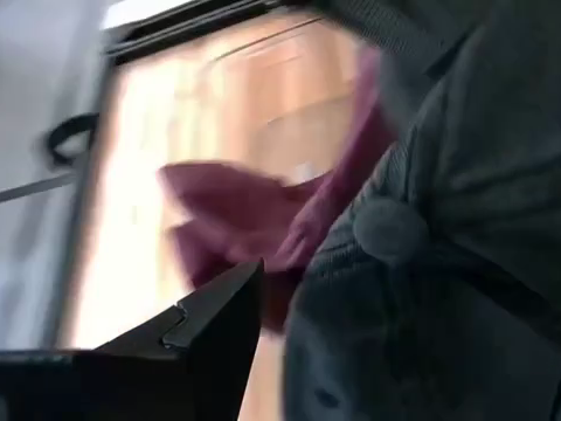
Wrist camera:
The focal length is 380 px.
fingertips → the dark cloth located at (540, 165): 55 millimeters
